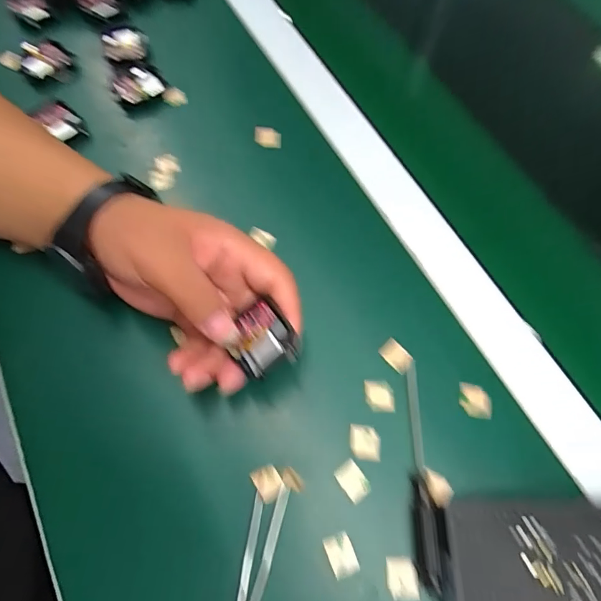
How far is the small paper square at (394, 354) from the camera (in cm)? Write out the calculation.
Opposite edges: (383, 344), (409, 368)
Actual size ≈ 2.5 cm
Apparent size = √((409 - 383)² + (368 - 344)²) = 35 px
Focal length ≈ 410 px
Distance = focal length × actual size / apparent size = 410 × 2.5 / 35 = 29.3 cm
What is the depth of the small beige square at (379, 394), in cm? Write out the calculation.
Opposite edges: (378, 381), (378, 411)
Actual size ≈ 2.0 cm
Apparent size = 411 - 381 = 30 px
Distance = focal length × actual size / apparent size = 410 × 2.0 / 30 = 27.3 cm
